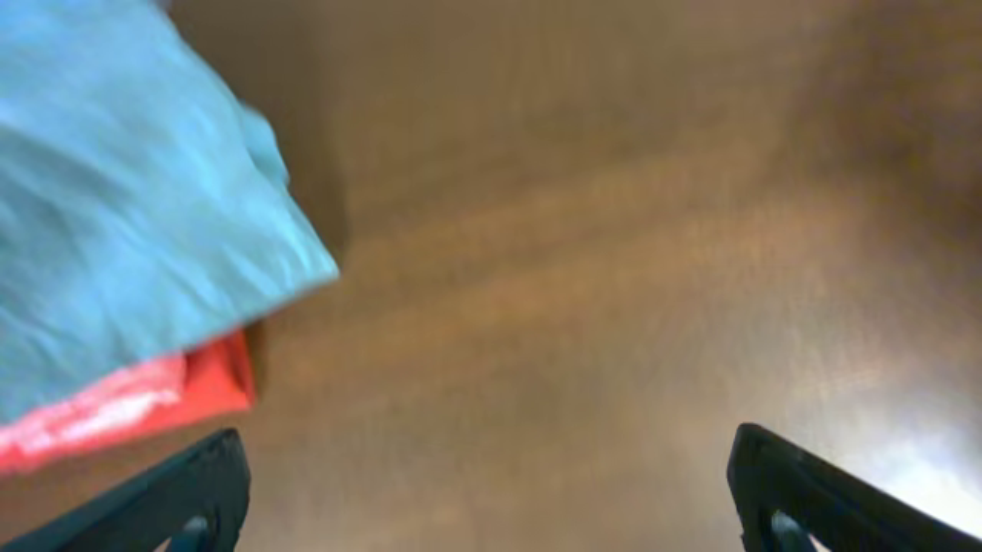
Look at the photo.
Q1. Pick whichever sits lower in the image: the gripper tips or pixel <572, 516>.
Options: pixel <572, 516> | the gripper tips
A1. pixel <572, 516>

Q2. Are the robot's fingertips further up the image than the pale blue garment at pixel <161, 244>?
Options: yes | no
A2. no

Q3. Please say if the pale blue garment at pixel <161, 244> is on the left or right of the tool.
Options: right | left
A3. left

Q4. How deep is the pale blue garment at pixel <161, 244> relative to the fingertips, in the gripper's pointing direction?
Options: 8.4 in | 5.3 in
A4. 5.3 in

